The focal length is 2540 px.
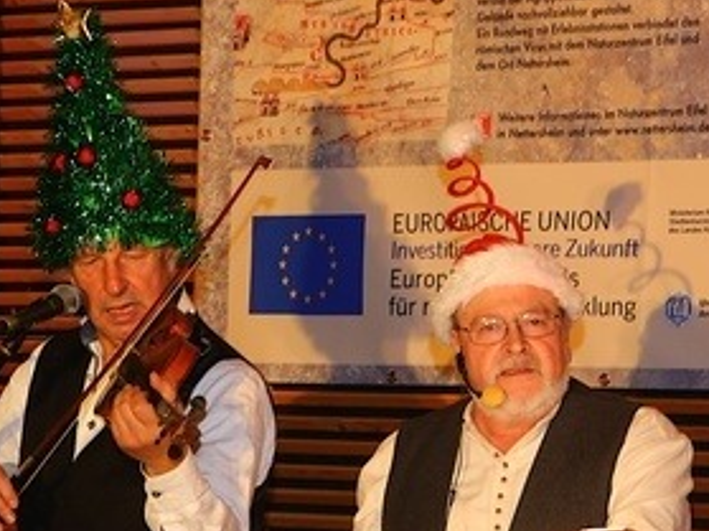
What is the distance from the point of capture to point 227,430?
17.3 feet

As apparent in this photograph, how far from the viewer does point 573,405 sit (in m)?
5.36

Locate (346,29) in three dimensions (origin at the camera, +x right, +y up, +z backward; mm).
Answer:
(-22, 692, -7493)

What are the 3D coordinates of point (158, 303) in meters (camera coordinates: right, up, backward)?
(-0.41, -0.08, -5.40)

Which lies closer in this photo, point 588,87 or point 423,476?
point 423,476

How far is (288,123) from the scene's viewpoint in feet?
24.8

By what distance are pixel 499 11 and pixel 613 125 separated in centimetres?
50

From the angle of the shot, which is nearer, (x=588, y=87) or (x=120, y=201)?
(x=120, y=201)

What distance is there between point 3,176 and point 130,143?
8.22 ft

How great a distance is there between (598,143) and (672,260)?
407 millimetres

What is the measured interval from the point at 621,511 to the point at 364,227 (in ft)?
7.90

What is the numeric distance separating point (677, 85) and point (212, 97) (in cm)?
152

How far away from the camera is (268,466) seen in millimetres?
5446

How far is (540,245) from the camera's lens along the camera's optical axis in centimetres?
707

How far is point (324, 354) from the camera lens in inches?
293

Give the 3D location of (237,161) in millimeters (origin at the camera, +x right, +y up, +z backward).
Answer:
(-347, 310, -7625)

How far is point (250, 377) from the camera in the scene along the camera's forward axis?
5.39 m

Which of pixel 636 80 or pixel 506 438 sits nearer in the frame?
pixel 506 438

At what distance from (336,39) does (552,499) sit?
8.51 feet

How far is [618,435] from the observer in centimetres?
526

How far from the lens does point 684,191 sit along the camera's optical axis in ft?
22.6
